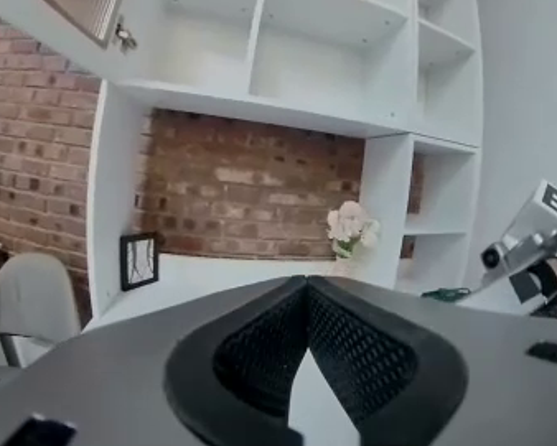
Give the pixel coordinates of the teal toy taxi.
I can't see the teal toy taxi here.
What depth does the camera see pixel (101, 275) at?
The depth is 52.0 cm.
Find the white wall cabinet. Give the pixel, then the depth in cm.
(295, 12), 52.4 cm
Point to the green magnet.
There isn't a green magnet in this view.
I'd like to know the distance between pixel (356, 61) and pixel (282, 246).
The distance is about 68.9 cm.
